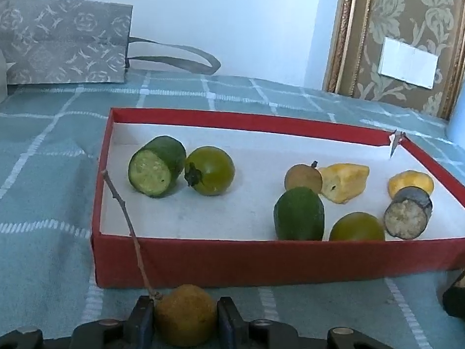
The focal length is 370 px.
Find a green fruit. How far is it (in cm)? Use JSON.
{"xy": [299, 210], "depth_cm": 21.0}
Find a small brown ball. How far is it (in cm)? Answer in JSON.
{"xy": [184, 321], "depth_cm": 14.2}
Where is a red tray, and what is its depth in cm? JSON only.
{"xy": [214, 261], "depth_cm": 17.5}
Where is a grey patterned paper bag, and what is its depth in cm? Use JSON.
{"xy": [54, 40], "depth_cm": 44.7}
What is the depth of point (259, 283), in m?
0.191
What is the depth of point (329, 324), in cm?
17.6
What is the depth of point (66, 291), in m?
0.178
